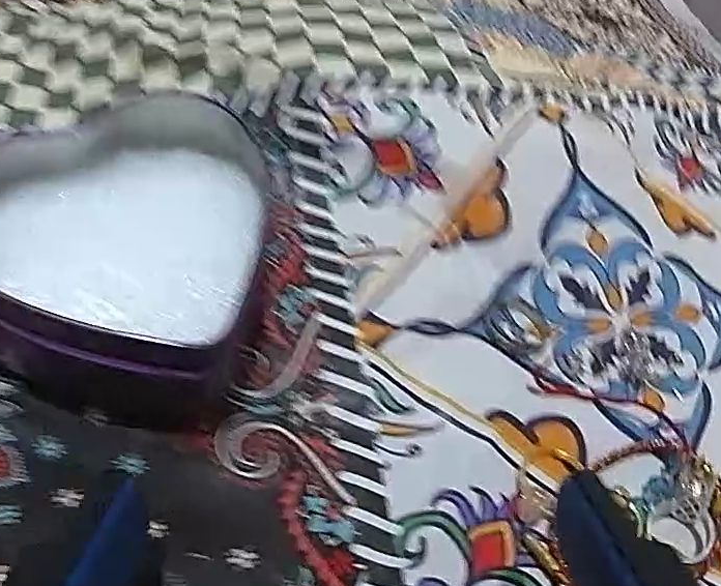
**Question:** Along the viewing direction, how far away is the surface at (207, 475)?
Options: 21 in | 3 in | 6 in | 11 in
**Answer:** 6 in

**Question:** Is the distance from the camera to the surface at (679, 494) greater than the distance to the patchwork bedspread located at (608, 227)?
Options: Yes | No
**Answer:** No

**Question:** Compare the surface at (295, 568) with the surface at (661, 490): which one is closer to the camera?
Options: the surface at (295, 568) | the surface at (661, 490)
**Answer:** the surface at (295, 568)

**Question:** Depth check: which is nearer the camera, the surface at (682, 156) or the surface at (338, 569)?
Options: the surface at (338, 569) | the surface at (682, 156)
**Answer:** the surface at (338, 569)

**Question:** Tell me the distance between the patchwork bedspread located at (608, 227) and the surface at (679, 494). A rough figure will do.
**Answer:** 4 in

